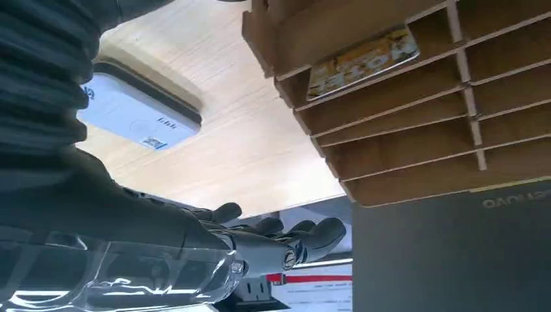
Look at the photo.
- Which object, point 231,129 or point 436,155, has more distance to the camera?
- Comparing how far point 231,129 and point 436,155 are from the camera, the farther is point 231,129.
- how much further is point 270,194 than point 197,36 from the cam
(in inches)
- The depth of point 270,194 exceeds that of point 197,36 by 16.2 inches.
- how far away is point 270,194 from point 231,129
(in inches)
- The direct distance between point 231,129 and point 270,194 works out to 11.9 inches.
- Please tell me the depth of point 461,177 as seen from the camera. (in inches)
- The z-distance from the camera to point 461,177 is 8.2 inches.
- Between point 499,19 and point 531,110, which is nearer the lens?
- Looking at point 531,110 and point 499,19, what sits nearer the lens is point 499,19.
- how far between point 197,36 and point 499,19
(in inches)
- The Euclidean distance from point 197,36 to point 499,19 measures 8.3 inches.
